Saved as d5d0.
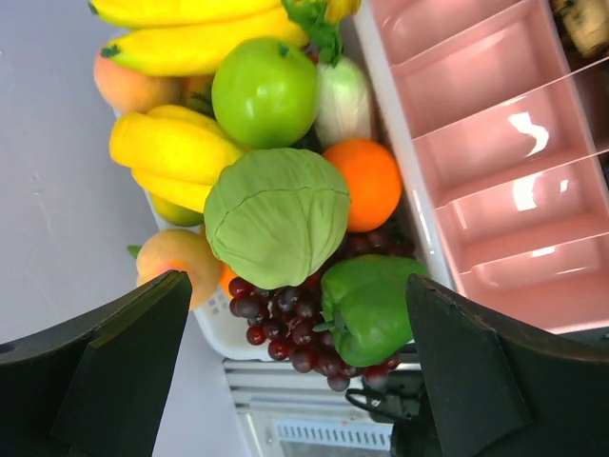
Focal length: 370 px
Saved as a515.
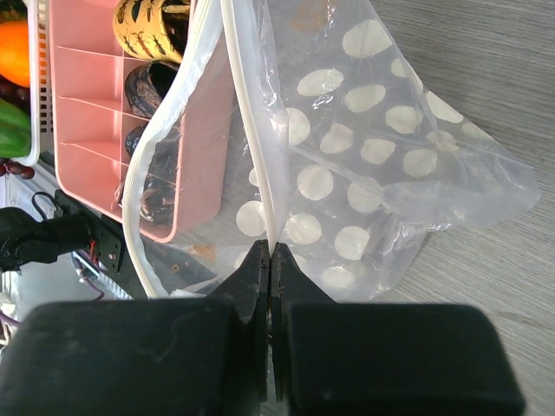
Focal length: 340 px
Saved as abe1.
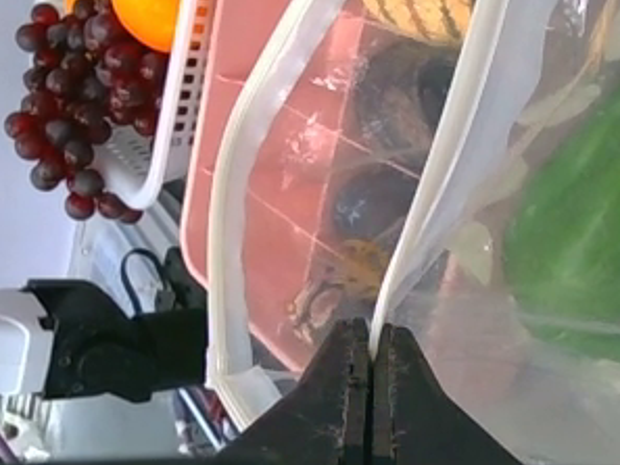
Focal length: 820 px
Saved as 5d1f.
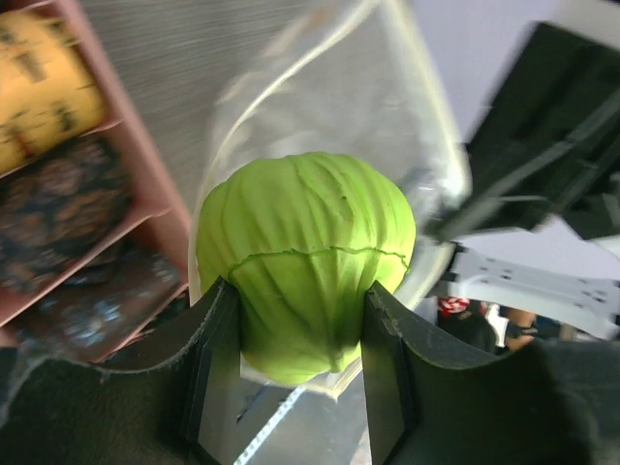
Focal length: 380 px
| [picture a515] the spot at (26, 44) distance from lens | 0.40 m. |
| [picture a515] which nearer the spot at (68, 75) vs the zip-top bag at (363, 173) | The zip-top bag at (363, 173). |
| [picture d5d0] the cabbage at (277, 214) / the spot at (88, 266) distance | 0.27 m. |
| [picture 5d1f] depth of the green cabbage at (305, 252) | 0.12 m. |
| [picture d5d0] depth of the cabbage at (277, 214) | 0.22 m. |
